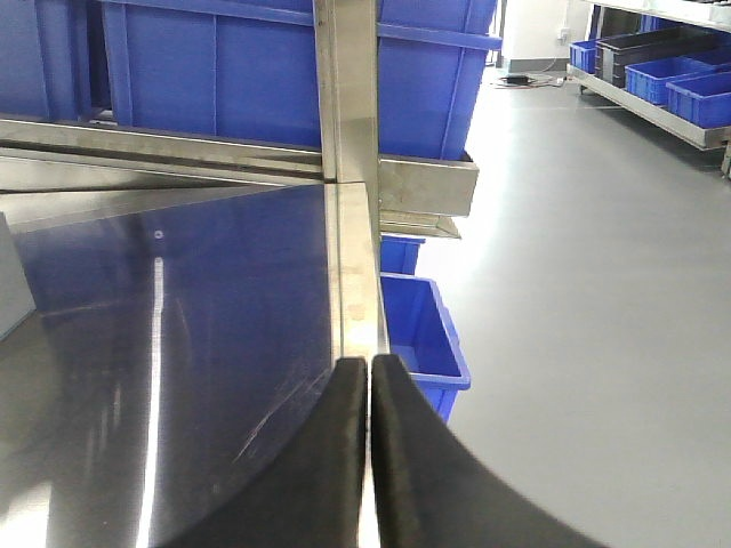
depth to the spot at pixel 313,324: 15.8 inches
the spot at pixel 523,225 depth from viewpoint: 92.9 inches
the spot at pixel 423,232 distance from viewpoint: 30.7 inches
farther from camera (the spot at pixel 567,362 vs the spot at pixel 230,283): the spot at pixel 567,362
